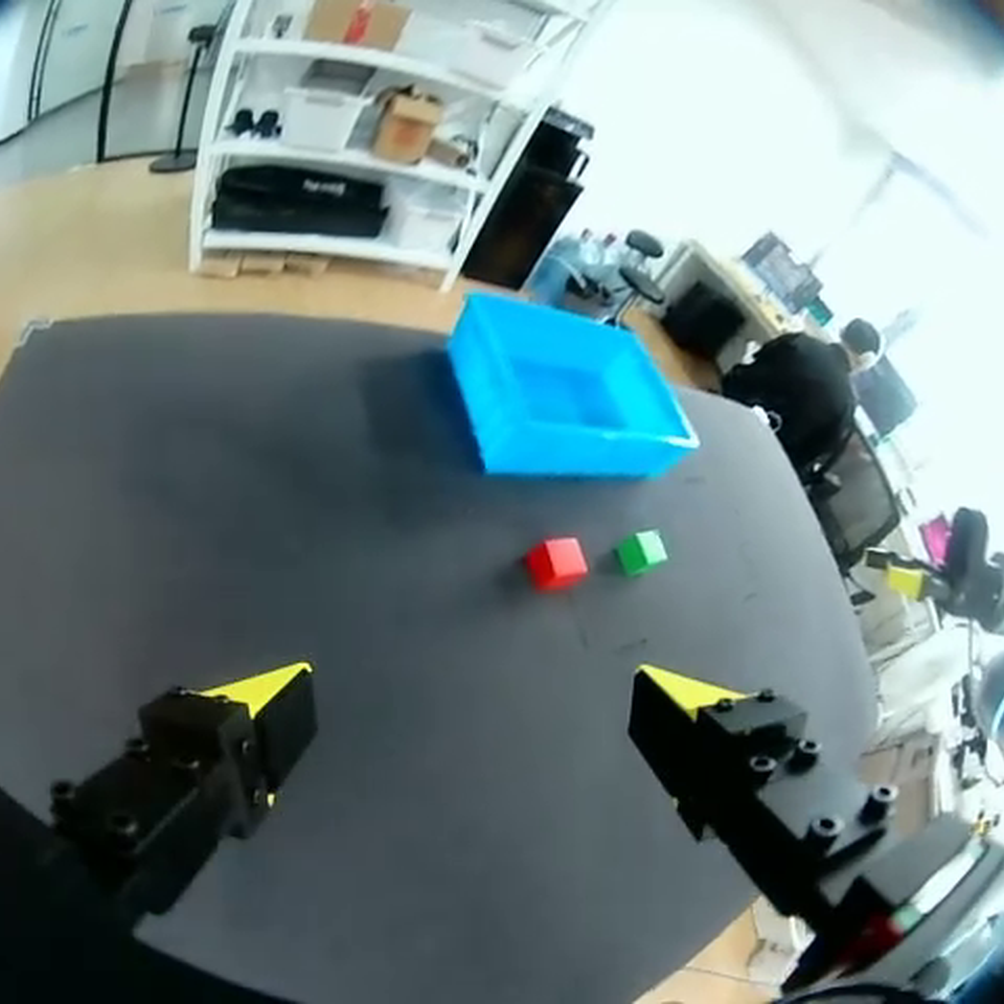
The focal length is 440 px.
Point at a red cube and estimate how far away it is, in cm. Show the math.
Pixel: (557, 563)
Edges: (529, 572), (583, 554)
Size in pixels = sqrt((583 - 529)^2 + (572 - 554)^2) = 57 px
Actual size: about 4.3 cm
Distance from the camera = focal length * actual size / size in pixels = 440 * 4.3 / 57 = 33.2 cm
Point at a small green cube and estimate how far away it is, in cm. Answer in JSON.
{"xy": [641, 553], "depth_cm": 35.8}
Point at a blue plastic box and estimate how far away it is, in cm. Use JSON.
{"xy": [565, 392], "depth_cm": 46.5}
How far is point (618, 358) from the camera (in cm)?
49.1
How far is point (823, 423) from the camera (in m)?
1.35
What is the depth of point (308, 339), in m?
0.36
